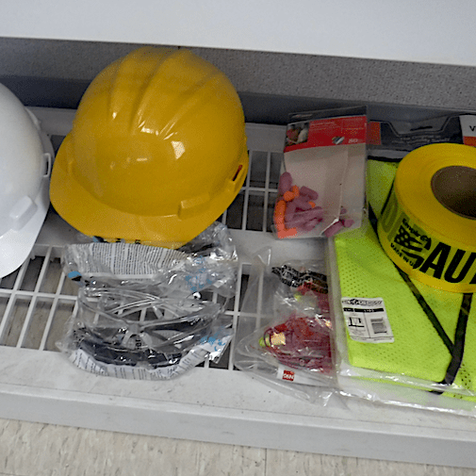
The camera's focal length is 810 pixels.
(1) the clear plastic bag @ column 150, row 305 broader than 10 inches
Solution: no
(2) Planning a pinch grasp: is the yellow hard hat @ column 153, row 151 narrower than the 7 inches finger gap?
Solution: no
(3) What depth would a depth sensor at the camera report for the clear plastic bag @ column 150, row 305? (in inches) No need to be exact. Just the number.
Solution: 38
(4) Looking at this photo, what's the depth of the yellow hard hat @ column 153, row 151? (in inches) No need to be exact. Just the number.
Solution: 36
